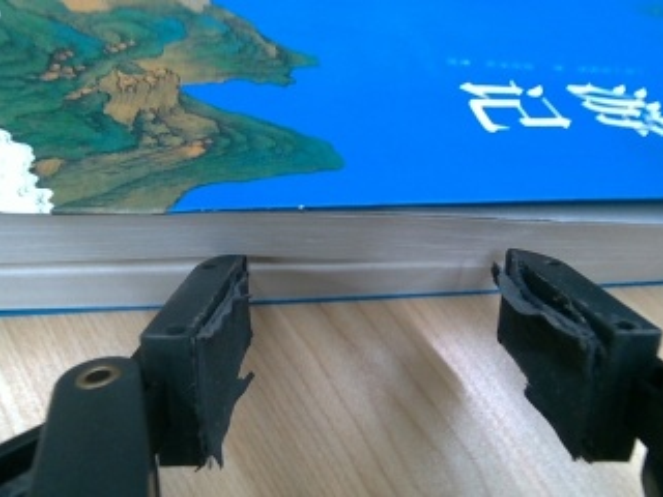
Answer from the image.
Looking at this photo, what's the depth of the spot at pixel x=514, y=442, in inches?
4.3
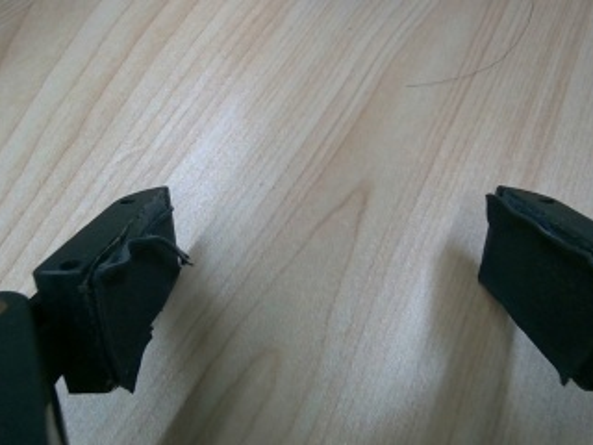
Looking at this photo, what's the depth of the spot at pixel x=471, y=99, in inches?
4.8
